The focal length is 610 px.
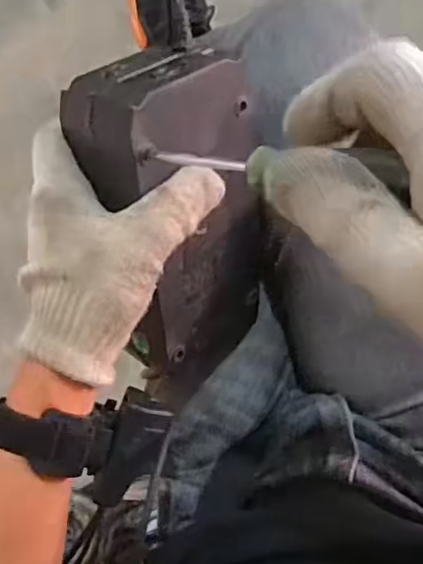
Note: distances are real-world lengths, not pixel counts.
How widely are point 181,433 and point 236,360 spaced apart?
0.226 feet

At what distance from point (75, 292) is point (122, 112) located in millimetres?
93

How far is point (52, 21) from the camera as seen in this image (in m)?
1.132

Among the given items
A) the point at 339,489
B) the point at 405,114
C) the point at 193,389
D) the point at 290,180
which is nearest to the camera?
the point at 405,114

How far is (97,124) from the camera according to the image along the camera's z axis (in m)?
0.322

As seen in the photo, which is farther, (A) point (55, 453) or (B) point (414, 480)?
(B) point (414, 480)

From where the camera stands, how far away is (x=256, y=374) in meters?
0.443

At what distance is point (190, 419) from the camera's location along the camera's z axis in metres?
0.422

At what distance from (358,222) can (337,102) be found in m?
0.048

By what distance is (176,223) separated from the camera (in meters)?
0.320

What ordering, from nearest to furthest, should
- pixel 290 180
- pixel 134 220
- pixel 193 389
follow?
1. pixel 290 180
2. pixel 134 220
3. pixel 193 389

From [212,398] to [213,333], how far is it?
0.048 meters

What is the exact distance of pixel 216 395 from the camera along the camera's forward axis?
429 mm

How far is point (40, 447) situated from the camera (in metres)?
0.318

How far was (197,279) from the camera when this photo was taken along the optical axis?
15.11 inches

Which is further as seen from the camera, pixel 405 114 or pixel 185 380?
pixel 185 380

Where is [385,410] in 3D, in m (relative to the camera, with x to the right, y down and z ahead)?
(0.113, 0.085, 0.401)

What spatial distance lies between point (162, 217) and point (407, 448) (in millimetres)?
223

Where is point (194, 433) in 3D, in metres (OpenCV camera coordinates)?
(-0.012, 0.107, 0.421)

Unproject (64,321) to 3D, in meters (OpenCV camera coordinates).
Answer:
(-0.077, 0.021, 0.312)

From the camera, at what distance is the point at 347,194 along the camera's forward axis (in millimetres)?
207

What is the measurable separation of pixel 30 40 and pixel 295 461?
3.246 ft
